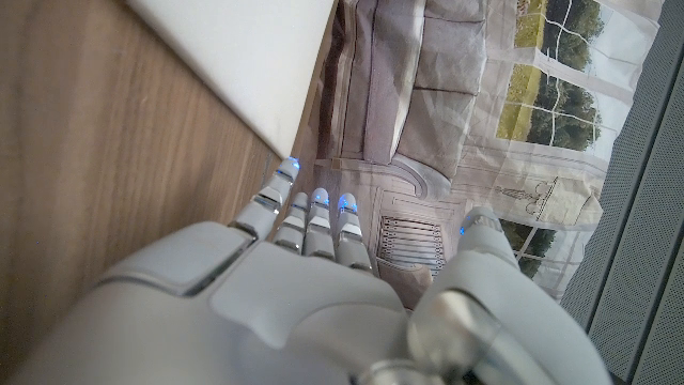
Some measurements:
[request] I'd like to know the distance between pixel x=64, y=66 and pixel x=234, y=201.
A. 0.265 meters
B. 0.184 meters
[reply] B. 0.184 meters
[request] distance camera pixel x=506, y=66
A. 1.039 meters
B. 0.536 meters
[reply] B. 0.536 meters
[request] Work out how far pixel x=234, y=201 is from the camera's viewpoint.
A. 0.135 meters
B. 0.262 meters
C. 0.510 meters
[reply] B. 0.262 meters
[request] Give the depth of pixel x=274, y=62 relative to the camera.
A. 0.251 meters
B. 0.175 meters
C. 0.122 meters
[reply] A. 0.251 meters
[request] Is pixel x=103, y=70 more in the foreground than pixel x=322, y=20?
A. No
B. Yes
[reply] B. Yes
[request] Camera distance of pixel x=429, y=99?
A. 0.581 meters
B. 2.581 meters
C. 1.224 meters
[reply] A. 0.581 meters
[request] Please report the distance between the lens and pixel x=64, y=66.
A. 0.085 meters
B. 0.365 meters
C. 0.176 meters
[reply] A. 0.085 meters
